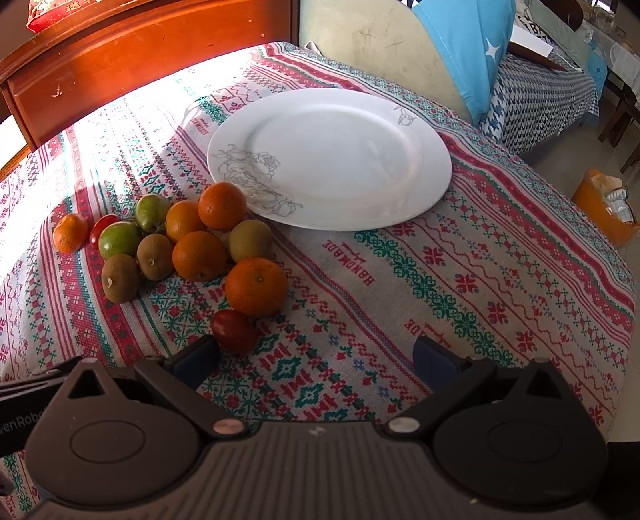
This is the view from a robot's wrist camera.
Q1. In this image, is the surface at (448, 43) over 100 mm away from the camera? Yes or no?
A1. yes

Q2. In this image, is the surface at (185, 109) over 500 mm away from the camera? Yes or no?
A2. no

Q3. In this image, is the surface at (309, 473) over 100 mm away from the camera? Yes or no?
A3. no

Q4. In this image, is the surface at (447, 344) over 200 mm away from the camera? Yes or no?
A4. no

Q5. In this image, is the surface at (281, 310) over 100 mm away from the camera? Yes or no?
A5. yes

